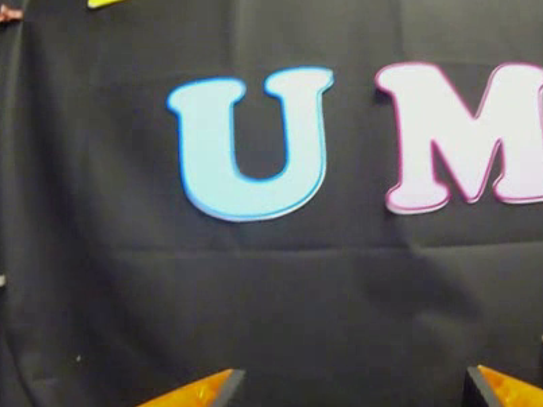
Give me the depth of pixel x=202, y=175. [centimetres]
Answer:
Around 84.8 cm.
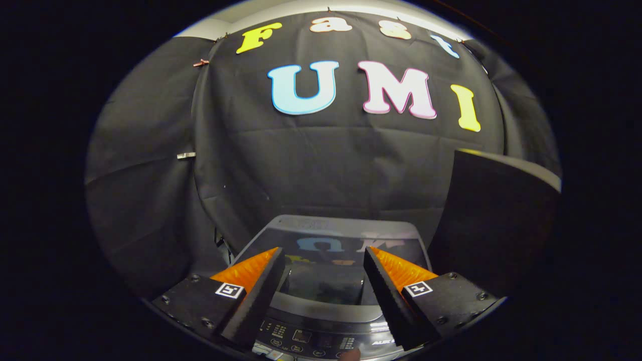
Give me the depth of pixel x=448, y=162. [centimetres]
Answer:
Around 60.3 cm.
